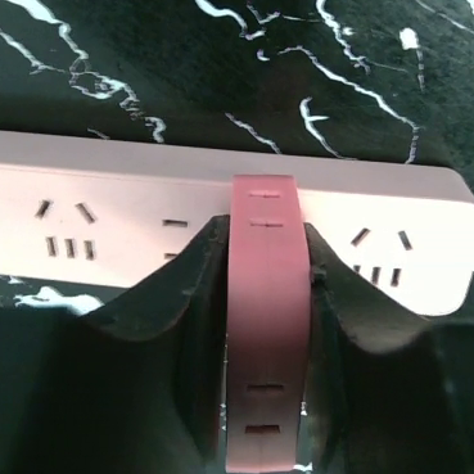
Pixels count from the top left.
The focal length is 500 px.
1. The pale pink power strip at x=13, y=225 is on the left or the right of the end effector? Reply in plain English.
The lateral correction needed for the pale pink power strip at x=13, y=225 is to the left.
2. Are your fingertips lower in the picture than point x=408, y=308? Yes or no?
No.
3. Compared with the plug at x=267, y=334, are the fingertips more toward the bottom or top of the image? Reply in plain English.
The fingertips are closer to the top edge than the plug at x=267, y=334.
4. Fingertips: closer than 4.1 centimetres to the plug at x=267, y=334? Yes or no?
No
